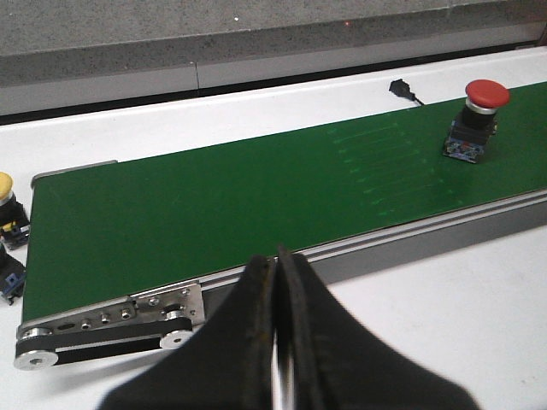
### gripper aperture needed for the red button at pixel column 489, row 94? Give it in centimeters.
3.5

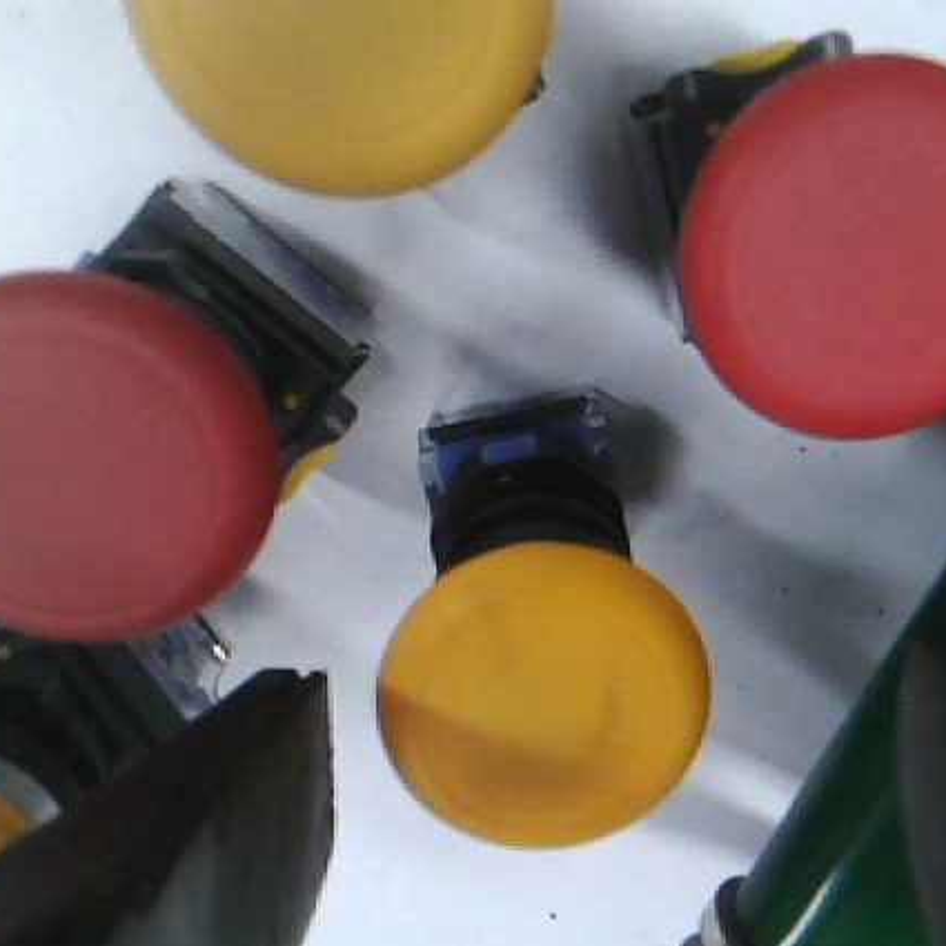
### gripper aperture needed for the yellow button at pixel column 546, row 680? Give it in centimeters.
3.8

